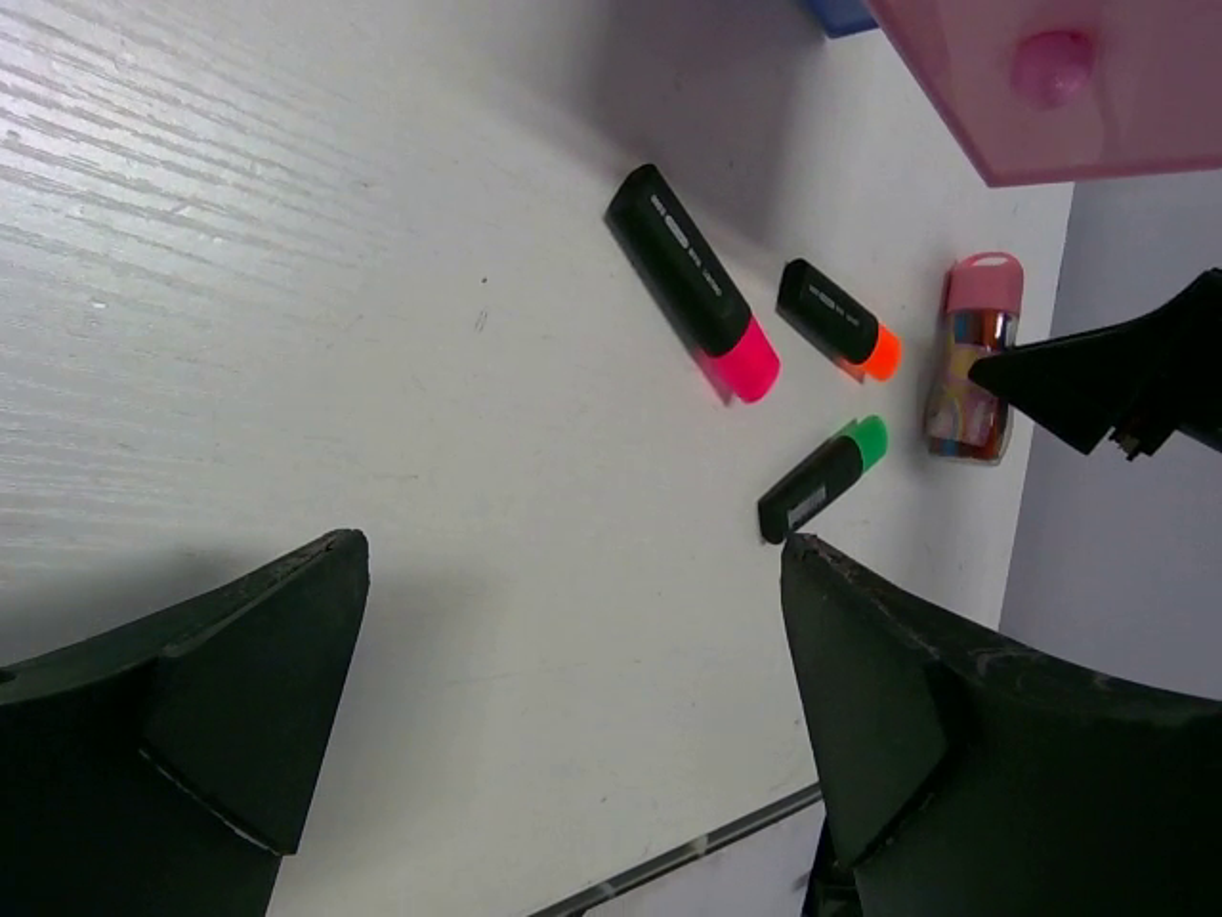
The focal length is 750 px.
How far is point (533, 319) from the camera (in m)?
0.232
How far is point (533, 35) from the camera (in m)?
0.216
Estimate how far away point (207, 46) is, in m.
0.156
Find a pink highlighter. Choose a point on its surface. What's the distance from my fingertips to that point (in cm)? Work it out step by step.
Where the fingertips would meet: at (569, 550), depth: about 14.9 cm
Pink highlighter: at (669, 249), depth: about 25.6 cm
Ahead = object depth - fingertip depth = 25.6 - 14.9 = 10.7 cm
Right of the fingertips: about 3.0 cm
Down from the fingertips: about -9.1 cm
Total distance = sqrt(ahead^2 + right^2 + down^2) = sqrt(10.7^2 + 3.0^2 + (-9.1)^2) = 14.4 cm
